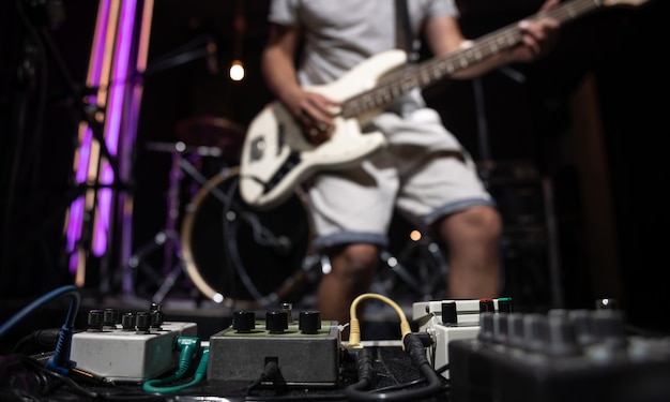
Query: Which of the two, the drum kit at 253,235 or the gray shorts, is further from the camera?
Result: the drum kit
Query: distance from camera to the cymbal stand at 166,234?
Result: 2.49 m
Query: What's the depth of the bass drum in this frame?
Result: 2.27 m
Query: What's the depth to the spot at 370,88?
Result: 1.38 m
